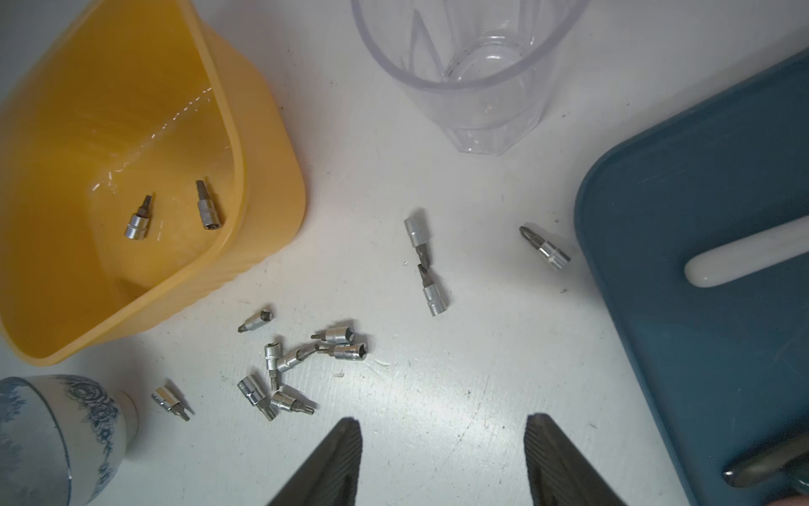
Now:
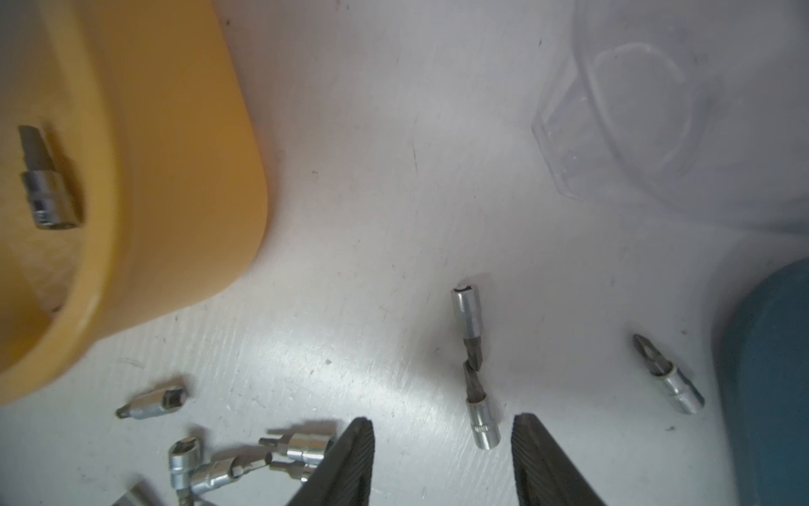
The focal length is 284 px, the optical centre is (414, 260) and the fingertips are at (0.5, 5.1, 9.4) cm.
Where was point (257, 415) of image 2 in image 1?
[309, 323]
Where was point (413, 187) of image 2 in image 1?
[379, 168]
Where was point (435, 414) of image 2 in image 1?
[408, 304]
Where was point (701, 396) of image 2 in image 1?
[567, 256]
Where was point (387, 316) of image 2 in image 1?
[374, 247]
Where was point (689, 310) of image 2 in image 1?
[555, 204]
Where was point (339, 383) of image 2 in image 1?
[352, 294]
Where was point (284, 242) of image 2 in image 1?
[315, 215]
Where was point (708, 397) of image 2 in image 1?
[575, 258]
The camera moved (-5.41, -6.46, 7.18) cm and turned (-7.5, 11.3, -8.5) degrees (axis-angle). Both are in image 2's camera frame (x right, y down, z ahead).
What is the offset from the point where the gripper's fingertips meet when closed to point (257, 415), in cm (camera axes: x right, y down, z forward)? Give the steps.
In image 1: (309, 323)
Lens distortion: small
With the camera's turn undone = (309, 323) rotated by (7.5, -11.3, 8.5) degrees = (236, 268)
Parallax in y = 268 − 415 = -147 px
Pixels from centre = 268 − 260 = 8 px
Depth = (focal length × move down − pixels from centre × move ahead) / parallax = (284 × (-6.46) − 8 × 7.18) / (-147) = (-1834.64 − 57.44) / (-147) = -1892.08 / (-147) = 12.9 cm
Right of the camera ≈ -7.2 cm
Down from the camera ≈ 6.6 cm
From the fingertips = (right, down, depth) − fingertips = (-7.2, 6.6, 12.9) − (0.5, 5.1, 9.4) = (-7.7, 1.5, 3.5) cm
Between the fingers? no
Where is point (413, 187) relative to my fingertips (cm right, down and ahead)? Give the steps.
In image 1: (379, 168)
Lens distortion: small
With the camera's turn undone = (379, 168) rotated by (7.5, -11.3, 8.5) degrees = (335, 111)
Parallax in x = 335 − 413 = -78 px
Pixels from centre = 335 − 414 = -79 px
Depth = (focal length × move right − pixels from centre × move ahead) / parallax = (284 × (-5.41) − (-79) × 7.18) / (-78) = (-1536.44 − (-567.22)) / (-78) = -969.22 / (-78) = 12.4 cm
Right of the camera ≈ 0.0 cm
Down from the camera ≈ -3.0 cm
From the fingertips = (right, down, depth) − fingertips = (0.0, -3.0, 12.4) − (0.5, 5.1, 9.4) = (-0.5, -8.1, 3.0) cm
Between the fingers? no
